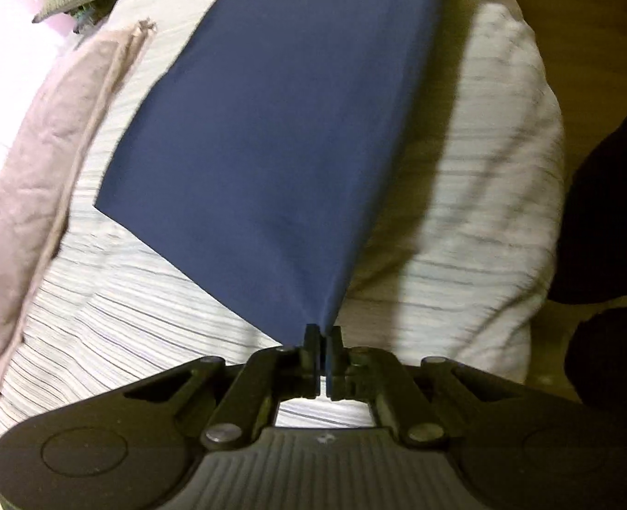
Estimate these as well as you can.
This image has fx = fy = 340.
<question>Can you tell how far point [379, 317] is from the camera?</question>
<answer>I'd estimate 199 millimeters.</answer>
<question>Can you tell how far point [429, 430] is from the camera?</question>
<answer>I'd estimate 61 millimeters.</answer>
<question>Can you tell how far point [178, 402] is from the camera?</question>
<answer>I'd estimate 71 millimeters.</answer>
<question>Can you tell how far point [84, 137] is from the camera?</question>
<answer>I'd estimate 480 millimeters.</answer>
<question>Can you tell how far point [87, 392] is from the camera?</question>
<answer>I'd estimate 278 millimeters.</answer>
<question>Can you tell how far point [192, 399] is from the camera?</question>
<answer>I'd estimate 74 millimeters.</answer>
